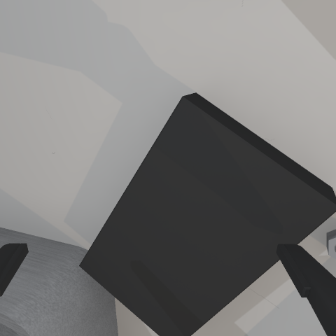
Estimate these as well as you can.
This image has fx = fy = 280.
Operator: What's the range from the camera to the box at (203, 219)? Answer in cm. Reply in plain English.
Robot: Measured from the camera, the box at (203, 219) is 12.7 cm away.
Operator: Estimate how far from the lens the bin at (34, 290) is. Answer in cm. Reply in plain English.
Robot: From the look of it, the bin at (34, 290) is 15.4 cm from the camera.
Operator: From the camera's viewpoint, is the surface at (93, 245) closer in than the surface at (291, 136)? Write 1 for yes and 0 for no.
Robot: 0
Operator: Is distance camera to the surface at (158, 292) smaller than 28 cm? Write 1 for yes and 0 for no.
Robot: 1
